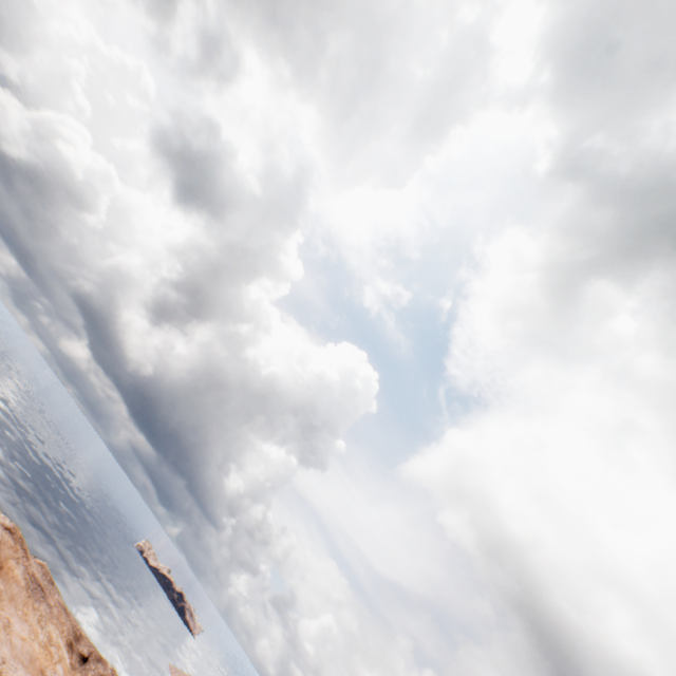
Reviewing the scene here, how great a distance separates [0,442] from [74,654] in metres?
68.9

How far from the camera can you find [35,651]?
24.0 m

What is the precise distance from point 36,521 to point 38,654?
6237cm

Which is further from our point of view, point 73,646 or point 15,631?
point 73,646

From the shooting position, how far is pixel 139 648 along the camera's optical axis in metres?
78.7

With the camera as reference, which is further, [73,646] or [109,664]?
[109,664]

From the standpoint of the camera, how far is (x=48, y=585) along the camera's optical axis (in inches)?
1271

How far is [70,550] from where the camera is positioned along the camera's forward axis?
250 feet

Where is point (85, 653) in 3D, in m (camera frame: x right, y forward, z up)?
(-26.17, 34.97, -32.62)

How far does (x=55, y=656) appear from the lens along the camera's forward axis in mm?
26516

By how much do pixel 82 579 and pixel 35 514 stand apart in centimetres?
1728

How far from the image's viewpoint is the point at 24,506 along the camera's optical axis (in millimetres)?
68438

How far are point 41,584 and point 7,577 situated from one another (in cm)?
671

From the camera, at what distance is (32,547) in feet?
199

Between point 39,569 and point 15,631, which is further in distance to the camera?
point 39,569

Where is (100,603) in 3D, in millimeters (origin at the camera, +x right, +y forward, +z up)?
(-51696, 73688, -57914)

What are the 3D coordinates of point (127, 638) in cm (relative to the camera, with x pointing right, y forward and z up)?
(-4695, 7531, -6696)

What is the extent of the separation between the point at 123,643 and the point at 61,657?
63194 mm

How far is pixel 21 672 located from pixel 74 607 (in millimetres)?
55818

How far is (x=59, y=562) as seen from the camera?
67375 mm

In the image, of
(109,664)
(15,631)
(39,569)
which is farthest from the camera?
(109,664)

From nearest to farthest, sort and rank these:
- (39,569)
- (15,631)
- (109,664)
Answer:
(15,631), (39,569), (109,664)

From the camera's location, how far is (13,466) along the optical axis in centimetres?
7581
